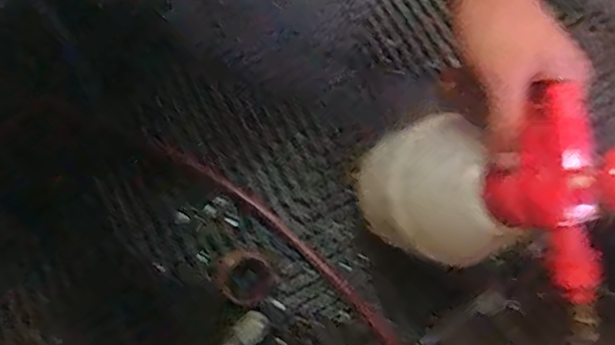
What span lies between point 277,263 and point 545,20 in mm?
323

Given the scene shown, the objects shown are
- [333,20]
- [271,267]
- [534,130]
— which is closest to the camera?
[534,130]

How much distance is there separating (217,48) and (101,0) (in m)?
0.117

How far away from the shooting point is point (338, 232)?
1.876 feet

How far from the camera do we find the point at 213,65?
0.593m

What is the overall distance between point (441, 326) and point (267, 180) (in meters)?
0.218

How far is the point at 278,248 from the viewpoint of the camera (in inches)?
22.07

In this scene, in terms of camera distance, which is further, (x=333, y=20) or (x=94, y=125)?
(x=333, y=20)

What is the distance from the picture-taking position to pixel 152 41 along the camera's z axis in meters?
0.576

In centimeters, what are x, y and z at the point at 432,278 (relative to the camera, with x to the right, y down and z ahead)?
(11.9, 10.0, 55.6)

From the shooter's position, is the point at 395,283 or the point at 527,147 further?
the point at 395,283

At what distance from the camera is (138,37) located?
571 mm

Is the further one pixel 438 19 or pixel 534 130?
pixel 438 19

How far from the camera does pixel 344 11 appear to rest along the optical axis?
61.9cm

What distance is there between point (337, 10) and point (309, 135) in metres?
0.137

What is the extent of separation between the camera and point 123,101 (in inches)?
22.27

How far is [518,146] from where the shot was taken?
340 millimetres

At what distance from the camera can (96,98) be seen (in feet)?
1.838

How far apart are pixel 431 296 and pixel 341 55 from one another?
0.257m

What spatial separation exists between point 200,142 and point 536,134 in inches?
13.43

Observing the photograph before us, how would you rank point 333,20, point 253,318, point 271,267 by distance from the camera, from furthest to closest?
point 333,20 > point 271,267 > point 253,318

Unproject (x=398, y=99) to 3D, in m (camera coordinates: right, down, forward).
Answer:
(0.092, -0.074, 0.597)

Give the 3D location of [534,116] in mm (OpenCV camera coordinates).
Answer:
(129, -32, 335)
